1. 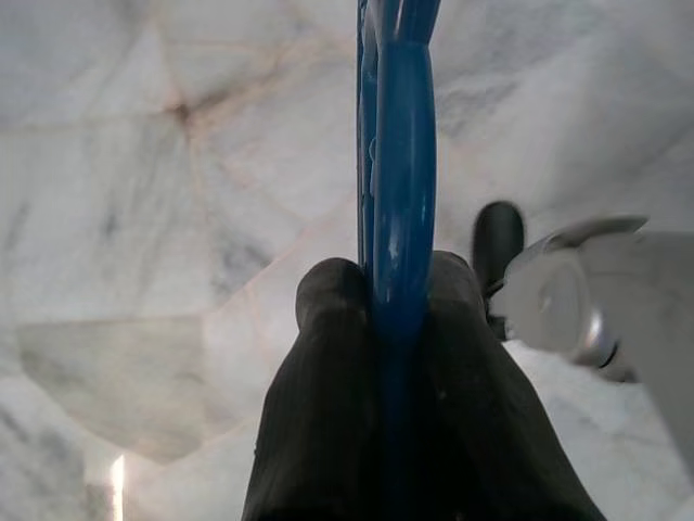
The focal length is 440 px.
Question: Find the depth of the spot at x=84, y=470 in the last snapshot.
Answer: The camera sees the spot at x=84, y=470 in the last snapshot at a depth of 28.6 inches.

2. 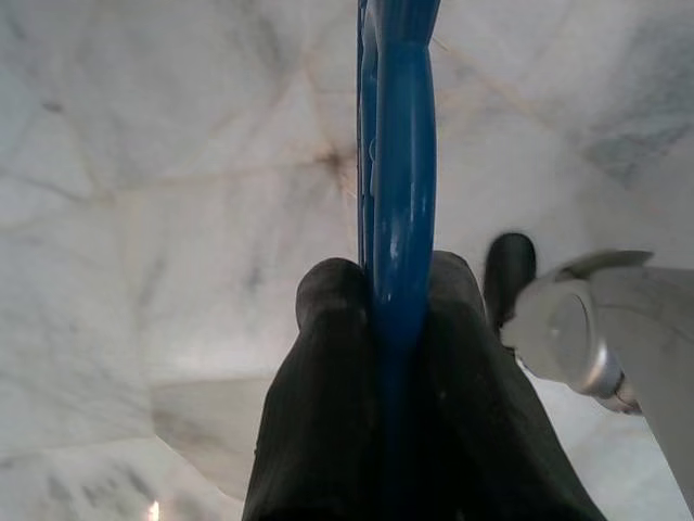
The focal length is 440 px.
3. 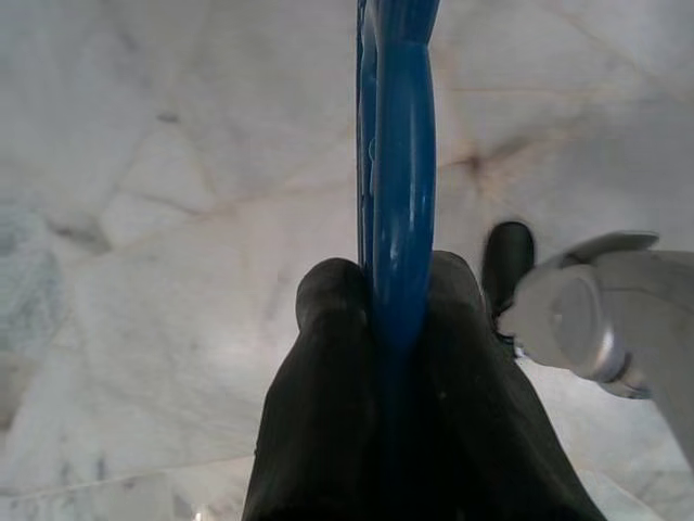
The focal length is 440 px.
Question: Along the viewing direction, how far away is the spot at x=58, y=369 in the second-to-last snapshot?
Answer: The spot at x=58, y=369 in the second-to-last snapshot appears at a camera distance of 28.5 inches.

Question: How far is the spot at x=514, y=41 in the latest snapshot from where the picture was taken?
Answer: The depth of the spot at x=514, y=41 in the latest snapshot is 22.6 inches.

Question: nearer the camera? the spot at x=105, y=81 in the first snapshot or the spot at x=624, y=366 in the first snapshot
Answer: Between the spot at x=624, y=366 in the first snapshot and the spot at x=105, y=81 in the first snapshot, the nearer to the camera turns out to be the spot at x=624, y=366 in the first snapshot.

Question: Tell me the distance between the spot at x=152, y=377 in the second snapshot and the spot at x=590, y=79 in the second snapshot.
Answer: Straight-line distance, the spot at x=152, y=377 in the second snapshot to the spot at x=590, y=79 in the second snapshot: 30.5 inches.

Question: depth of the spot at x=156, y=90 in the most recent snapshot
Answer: The camera is separated from the spot at x=156, y=90 in the most recent snapshot by 25.6 inches.

